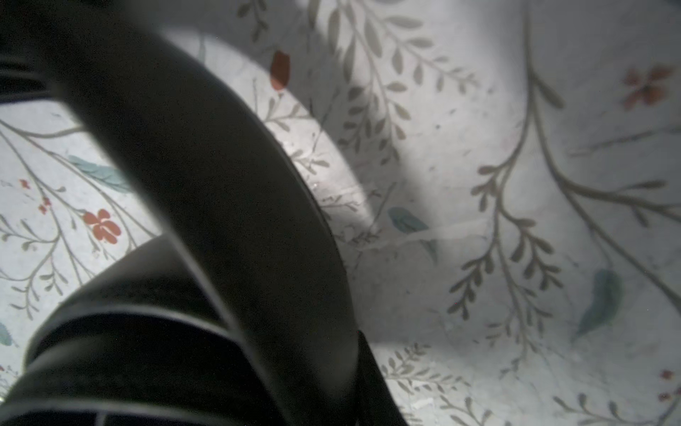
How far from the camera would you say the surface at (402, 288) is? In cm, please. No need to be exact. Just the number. 9
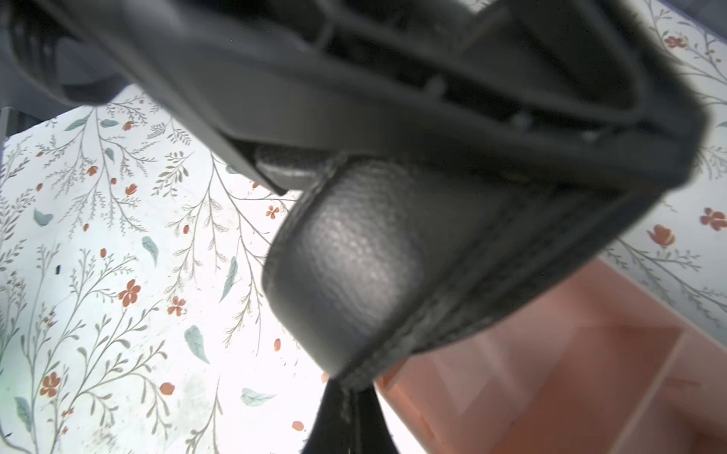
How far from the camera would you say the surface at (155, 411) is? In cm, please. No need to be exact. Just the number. 18
